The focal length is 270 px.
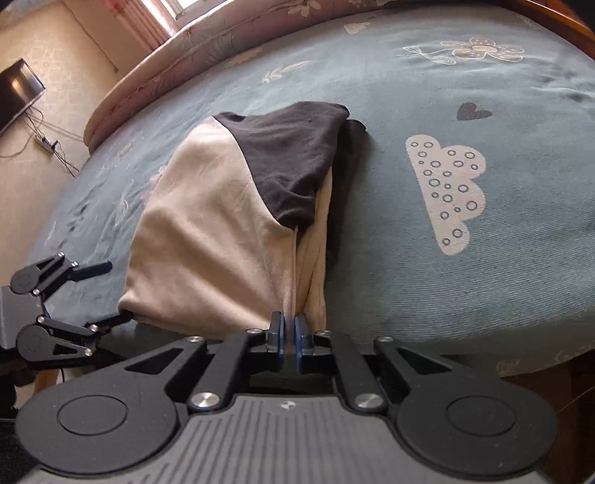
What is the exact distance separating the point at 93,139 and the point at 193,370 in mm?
1746

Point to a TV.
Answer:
(18, 93)

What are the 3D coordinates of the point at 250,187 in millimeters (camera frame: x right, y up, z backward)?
(-30, 55, -217)

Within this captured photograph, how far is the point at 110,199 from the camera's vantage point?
526 mm

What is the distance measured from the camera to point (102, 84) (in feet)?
5.659

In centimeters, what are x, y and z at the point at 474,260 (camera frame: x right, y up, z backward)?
(13.0, -0.3, -16.3)

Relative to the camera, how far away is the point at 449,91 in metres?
0.257

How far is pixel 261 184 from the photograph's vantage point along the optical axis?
0.214m

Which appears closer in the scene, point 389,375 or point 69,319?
point 389,375

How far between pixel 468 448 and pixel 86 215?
786 millimetres

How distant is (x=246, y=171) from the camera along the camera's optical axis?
0.758 ft

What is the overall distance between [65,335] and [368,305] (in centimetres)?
27.3

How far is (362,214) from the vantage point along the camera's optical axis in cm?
22.2

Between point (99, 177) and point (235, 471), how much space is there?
0.954 metres

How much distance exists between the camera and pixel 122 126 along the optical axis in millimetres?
1086

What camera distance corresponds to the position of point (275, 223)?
0.186 meters

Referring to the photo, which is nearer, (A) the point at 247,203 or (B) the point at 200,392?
(B) the point at 200,392

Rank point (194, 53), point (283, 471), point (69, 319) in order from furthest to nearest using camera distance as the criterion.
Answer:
point (194, 53) → point (69, 319) → point (283, 471)
